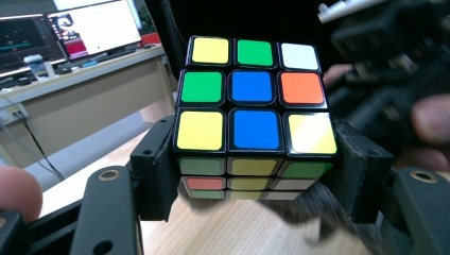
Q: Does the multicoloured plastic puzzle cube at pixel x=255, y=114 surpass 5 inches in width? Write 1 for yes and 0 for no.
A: 0
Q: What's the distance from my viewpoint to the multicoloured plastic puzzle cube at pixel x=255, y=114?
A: About 85 millimeters from the camera.
